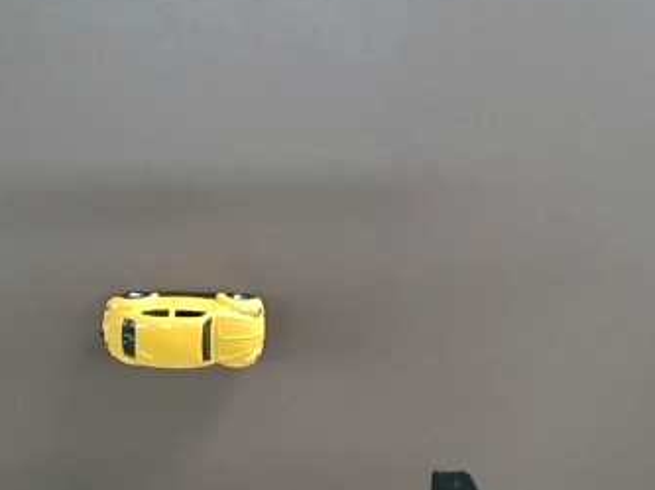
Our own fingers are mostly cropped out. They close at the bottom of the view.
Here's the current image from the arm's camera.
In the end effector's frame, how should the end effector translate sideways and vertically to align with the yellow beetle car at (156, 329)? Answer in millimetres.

Shift 53 millimetres to the left and 47 millimetres down.

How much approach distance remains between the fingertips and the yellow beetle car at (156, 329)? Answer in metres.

About 0.311 metres along the axis.

